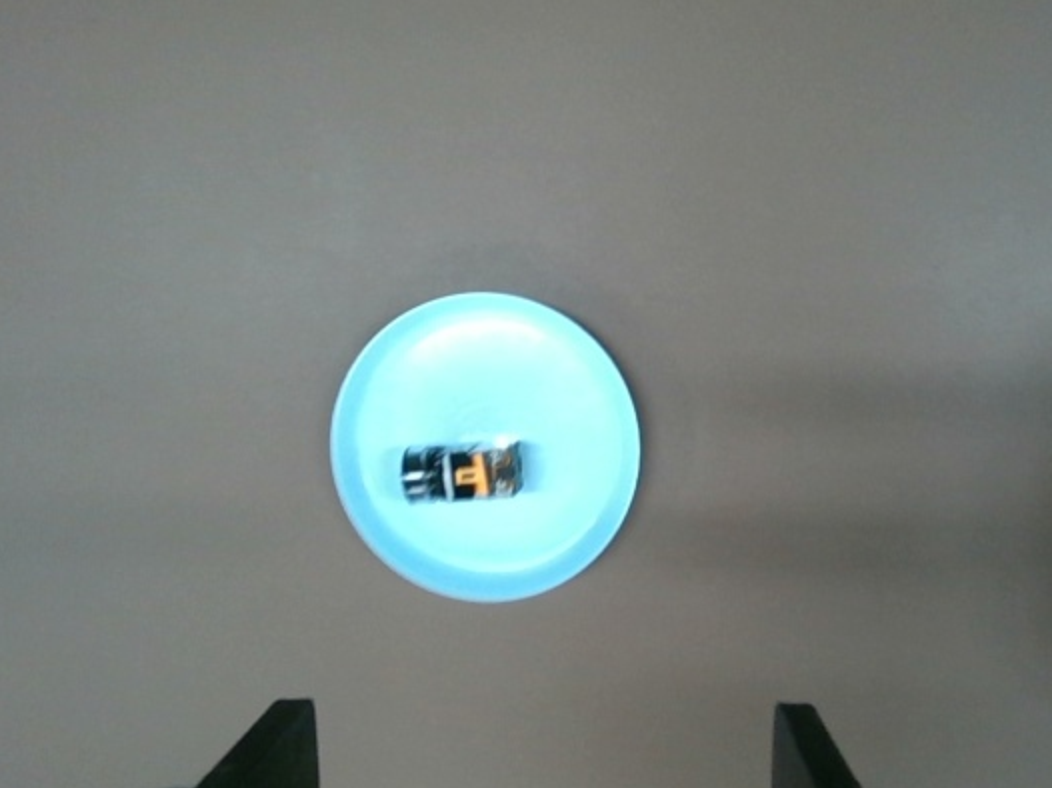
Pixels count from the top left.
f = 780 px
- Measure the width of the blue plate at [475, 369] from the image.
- 18.5 centimetres
